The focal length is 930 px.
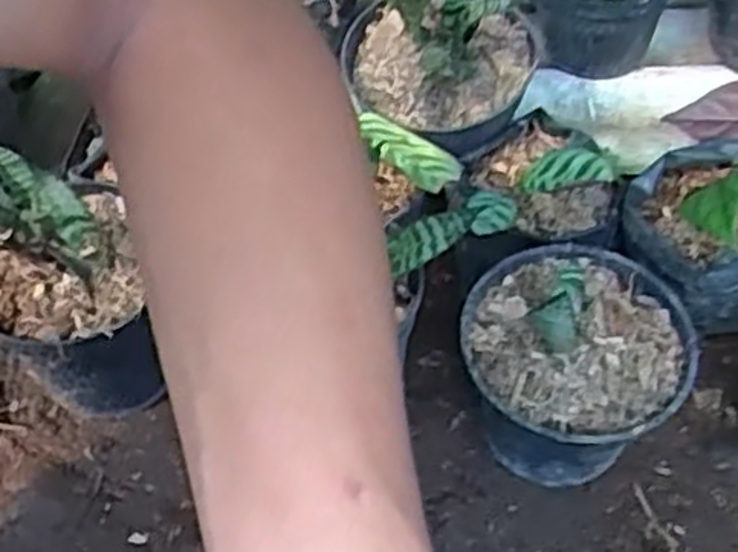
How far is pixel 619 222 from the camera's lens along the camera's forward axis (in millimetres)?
572

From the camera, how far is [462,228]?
463 mm

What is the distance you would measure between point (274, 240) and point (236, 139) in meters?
0.029

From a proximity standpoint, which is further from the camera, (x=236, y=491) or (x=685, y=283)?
(x=685, y=283)

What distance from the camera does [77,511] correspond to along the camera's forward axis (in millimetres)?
563

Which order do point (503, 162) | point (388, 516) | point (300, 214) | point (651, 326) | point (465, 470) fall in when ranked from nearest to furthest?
point (388, 516) < point (300, 214) < point (651, 326) < point (465, 470) < point (503, 162)

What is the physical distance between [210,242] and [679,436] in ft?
1.372

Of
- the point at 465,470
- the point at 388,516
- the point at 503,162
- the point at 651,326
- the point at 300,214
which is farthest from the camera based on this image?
the point at 503,162

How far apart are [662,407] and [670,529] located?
0.323ft

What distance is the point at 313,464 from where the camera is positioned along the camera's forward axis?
22.1cm

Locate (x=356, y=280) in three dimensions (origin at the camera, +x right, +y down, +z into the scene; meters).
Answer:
(-0.003, 0.001, 0.243)

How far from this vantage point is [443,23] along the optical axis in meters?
0.602

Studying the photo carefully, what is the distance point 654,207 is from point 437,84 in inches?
6.31

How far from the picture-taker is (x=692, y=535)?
1.745 ft

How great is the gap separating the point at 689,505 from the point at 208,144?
41.5cm

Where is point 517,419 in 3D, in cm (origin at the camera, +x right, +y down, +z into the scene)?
(7.6, 7.3, 47.3)

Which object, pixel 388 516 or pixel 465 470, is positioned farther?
pixel 465 470

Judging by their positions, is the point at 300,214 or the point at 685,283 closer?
the point at 300,214

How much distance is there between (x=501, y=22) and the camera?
24.54 inches

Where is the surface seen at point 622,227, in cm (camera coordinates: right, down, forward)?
(15.7, -3.0, 56.9)

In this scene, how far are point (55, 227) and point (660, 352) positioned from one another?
340 millimetres

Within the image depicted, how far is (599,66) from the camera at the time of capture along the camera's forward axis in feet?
2.374

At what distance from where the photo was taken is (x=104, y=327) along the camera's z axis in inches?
19.95
